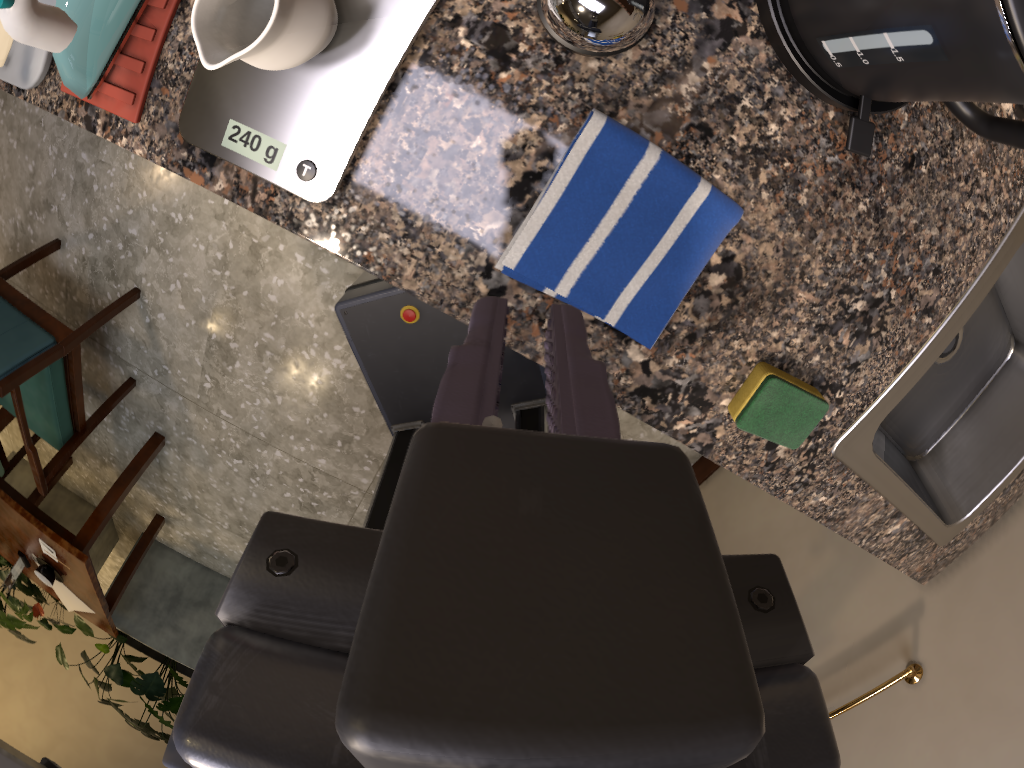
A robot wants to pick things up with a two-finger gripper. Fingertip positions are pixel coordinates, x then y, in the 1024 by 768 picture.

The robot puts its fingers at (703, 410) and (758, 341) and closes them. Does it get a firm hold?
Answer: No

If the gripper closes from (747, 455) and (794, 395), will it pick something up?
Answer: No

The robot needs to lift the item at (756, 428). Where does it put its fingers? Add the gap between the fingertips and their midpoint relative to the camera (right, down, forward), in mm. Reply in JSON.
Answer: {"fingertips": [[733, 425], [787, 360]], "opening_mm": 89, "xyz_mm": [250, 10, 436]}

